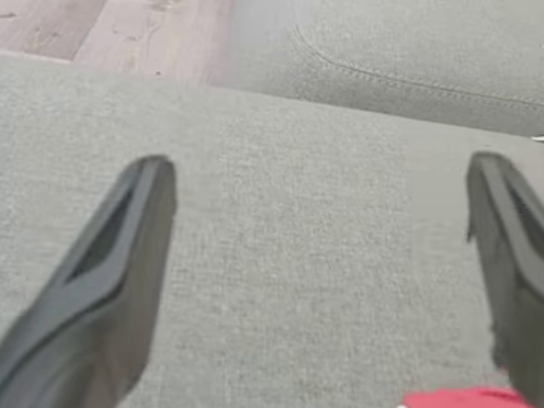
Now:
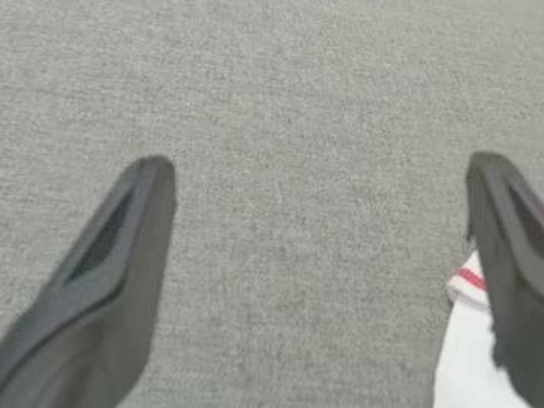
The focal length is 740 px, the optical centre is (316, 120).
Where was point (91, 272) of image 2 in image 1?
on the gripper
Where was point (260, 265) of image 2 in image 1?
out of view
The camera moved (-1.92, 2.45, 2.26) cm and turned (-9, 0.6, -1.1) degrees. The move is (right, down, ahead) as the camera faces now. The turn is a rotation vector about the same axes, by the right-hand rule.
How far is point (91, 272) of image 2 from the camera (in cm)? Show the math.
Match in image 1: it moves with the camera, so can't triangulate
Depth by eye ~ 8.3 cm
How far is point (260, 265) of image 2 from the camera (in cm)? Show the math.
Match in image 1: out of view, so can't triangulate
Depth by eye ~ 18.5 cm
